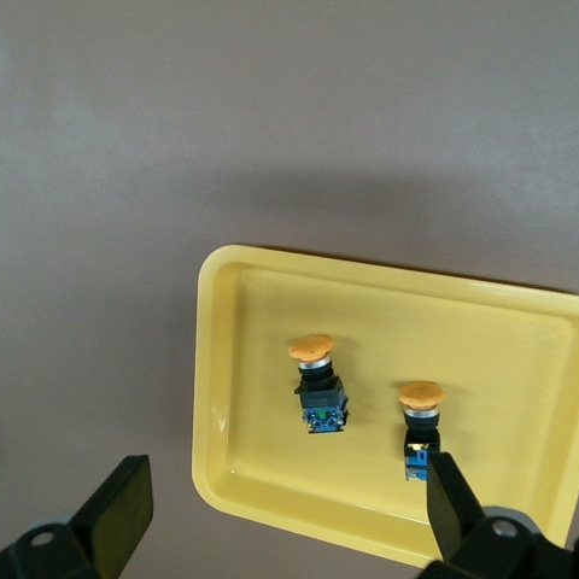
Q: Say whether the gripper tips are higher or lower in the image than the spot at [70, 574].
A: higher
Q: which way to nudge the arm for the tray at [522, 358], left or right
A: right
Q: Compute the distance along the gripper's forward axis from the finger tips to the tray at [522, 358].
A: 211 mm
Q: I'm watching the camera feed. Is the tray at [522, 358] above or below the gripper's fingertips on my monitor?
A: above
